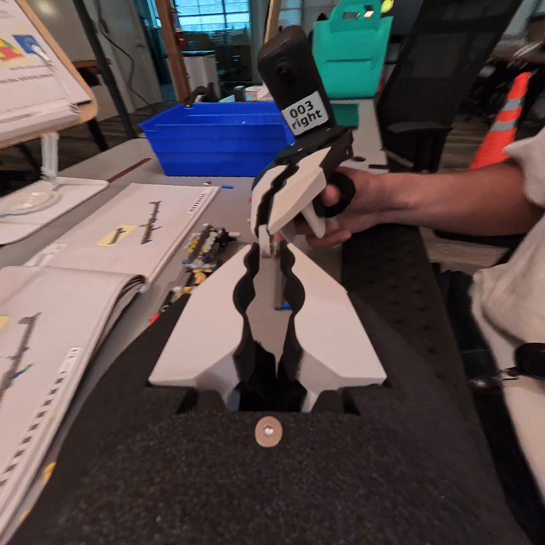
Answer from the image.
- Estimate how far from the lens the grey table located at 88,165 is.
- It's about 58 centimeters away.
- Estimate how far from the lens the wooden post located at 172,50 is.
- It's about 330 centimeters away.
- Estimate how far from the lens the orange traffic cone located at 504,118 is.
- It's about 146 centimeters away.
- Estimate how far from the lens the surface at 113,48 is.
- It's about 384 centimeters away.
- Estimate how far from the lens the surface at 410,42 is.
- It's about 102 centimeters away.
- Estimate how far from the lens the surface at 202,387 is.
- It's about 6 centimeters away.
